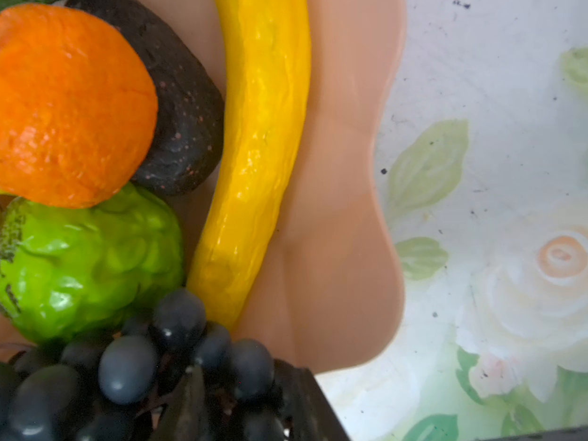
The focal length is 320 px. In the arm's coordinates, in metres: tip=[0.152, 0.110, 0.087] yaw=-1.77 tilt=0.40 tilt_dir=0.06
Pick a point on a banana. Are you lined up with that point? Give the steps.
Banana: pixel (259, 104)
Where the gripper would land: (243, 388)
Error right in the picture ≈ 0.004 m
Error up in the picture ≈ 0.081 m
Picture right, in the arm's axes = (cos(yaw), sin(yaw)) = (cos(-1.77), sin(-1.77)) = (-0.198, -0.980)
Picture up, in the arm's axes = (-sin(yaw), cos(yaw)) = (0.980, -0.198)
Move = error right × picture right + error up × picture up = 0.004 × (-0.198, -0.980) + 0.081 × (0.980, -0.198) = (0.079, -0.020) m
New position = tip + move = (0.152, 0.110) + (0.079, -0.020) = (0.231, 0.090) m
Distance to move = √(0.079² + (-0.020)²) = 0.081 m
Lined up (within 0.02 m)? 0.081 ≥ 0.02, so no
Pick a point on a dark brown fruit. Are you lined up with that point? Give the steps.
Dark brown fruit: pixel (180, 104)
Where the gripper would land: (243, 388)
Error right in the picture ≈ -0.026 m
Error up in the picture ≈ 0.083 m
Picture right, in the arm's axes = (cos(yaw), sin(yaw)) = (cos(-1.77), sin(-1.77)) = (-0.198, -0.980)
Picture up, in the arm's axes = (-sin(yaw), cos(yaw)) = (0.980, -0.198)
Move = error right × picture right + error up × picture up = -0.026 × (-0.198, -0.980) + 0.083 × (0.980, -0.198) = (0.086, 0.009) m
New position = tip + move = (0.152, 0.110) + (0.086, 0.009) = (0.238, 0.119) m
Distance to move = √(0.086² + 0.009²) = 0.086 m
Lined up (within 0.02 m)? 0.086 ≥ 0.02, so no
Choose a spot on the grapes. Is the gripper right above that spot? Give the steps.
Grapes: pixel (48, 396)
Where the gripper would land: (243, 388)
Error right in the picture ≈ -0.048 m
Error up in the picture ≈ 0.006 m (measured in the arm's xy plane; from this camera angle, the point appears below the landing spot)
Picture right, in the arm's axes = (cos(yaw), sin(yaw)) = (cos(-1.77), sin(-1.77)) = (-0.198, -0.980)
Picture up, in the arm's axes = (-sin(yaw), cos(yaw)) = (0.980, -0.198)
Move = error right × picture right + error up × picture up = -0.048 × (-0.198, -0.980) + 0.006 × (0.980, -0.198) = (0.015, 0.046) m
New position = tip + move = (0.152, 0.110) + (0.015, 0.046) = (0.167, 0.156) m
Distance to move = √(0.015² + 0.046²) = 0.048 m
Lined up (within 0.02 m)? 0.048 ≥ 0.02, so no
